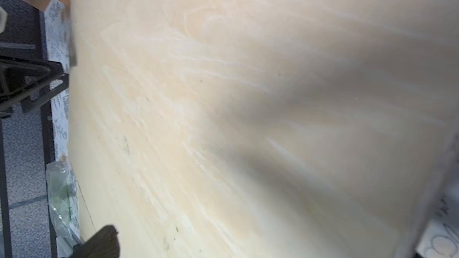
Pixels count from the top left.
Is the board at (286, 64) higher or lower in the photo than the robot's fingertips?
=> Higher.
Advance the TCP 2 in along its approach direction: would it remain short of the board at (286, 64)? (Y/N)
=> N.
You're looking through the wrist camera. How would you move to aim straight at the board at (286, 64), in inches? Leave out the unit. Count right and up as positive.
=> +0.6, +2.2
